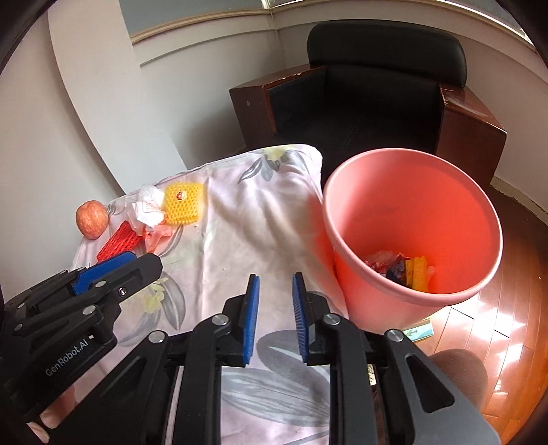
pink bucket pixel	414,171
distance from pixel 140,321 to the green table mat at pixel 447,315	not visible
